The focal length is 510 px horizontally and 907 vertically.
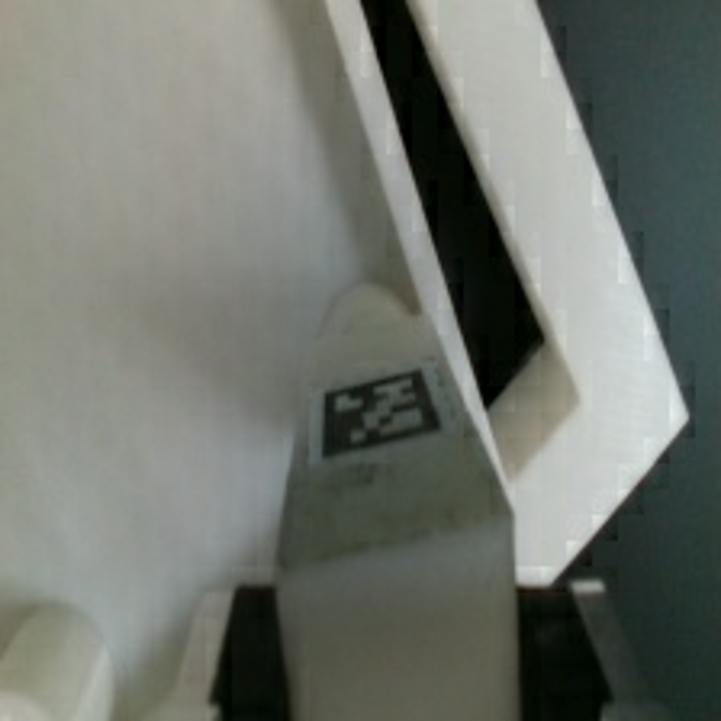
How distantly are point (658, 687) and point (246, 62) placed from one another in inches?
6.74

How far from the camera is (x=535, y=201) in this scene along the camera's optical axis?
11.7cm

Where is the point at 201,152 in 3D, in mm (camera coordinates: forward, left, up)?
(131, 42, 29)

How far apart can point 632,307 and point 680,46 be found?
5.0cm

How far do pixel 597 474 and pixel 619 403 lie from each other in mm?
11

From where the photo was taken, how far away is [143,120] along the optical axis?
133 millimetres

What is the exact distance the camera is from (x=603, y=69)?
140 mm

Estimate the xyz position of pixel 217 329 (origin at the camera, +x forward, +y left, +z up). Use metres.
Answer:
(0.142, 0.041, 0.004)

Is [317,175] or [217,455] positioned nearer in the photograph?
[317,175]

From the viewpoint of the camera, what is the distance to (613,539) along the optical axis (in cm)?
16.3

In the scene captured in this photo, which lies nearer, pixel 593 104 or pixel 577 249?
pixel 577 249

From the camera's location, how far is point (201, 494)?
0.14 meters

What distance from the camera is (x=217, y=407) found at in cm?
14.3

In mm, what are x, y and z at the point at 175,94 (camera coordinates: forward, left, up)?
(132, 49, 38)

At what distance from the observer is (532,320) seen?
14.3 cm

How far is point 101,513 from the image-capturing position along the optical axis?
0.15 m

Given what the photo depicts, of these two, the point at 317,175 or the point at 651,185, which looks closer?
the point at 317,175

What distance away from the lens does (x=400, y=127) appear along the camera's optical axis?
13.6 cm

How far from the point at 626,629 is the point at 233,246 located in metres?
0.14

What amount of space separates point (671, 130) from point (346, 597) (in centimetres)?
12.9

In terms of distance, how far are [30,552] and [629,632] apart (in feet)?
0.62
